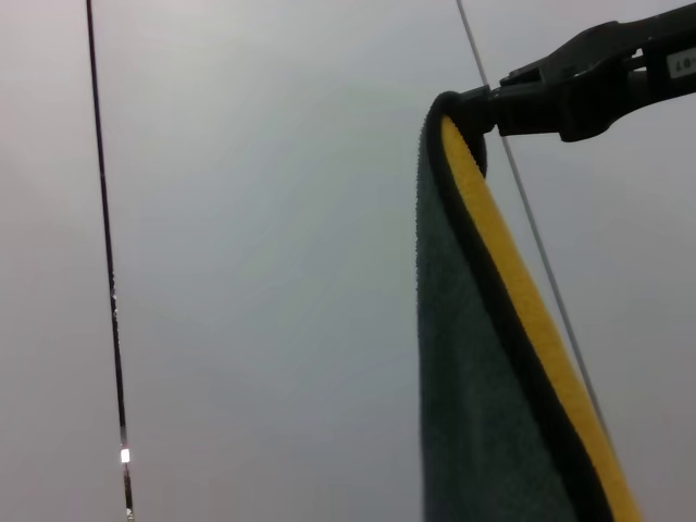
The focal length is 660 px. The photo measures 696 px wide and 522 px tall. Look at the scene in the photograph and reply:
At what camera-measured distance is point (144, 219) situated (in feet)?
1.815

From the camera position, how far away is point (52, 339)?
50.9cm

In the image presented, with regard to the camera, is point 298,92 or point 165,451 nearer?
point 165,451

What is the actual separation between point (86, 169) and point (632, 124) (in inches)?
21.77

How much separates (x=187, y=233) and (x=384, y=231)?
0.565 ft

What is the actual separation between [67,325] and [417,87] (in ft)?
1.285

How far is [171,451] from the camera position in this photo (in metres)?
0.496

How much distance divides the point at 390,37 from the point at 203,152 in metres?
0.238

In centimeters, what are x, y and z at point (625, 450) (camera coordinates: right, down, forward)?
(24.2, 15.9, 56.8)

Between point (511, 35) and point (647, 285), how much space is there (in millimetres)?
302

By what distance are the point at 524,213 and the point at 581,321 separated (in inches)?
4.48

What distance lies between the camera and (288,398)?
525 mm

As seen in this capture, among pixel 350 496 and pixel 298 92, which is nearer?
pixel 350 496

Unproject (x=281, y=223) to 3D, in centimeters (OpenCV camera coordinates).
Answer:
(-5.2, -3.6, 57.7)

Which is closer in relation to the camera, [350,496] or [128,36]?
[350,496]

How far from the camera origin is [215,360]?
52.6 cm

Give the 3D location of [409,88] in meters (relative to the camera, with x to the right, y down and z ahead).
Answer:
(0.068, -0.174, 0.659)

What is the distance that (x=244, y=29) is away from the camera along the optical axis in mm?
651

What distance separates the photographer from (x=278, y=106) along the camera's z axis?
62.2cm

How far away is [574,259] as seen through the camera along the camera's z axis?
24.89 inches

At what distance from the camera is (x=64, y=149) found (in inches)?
22.25
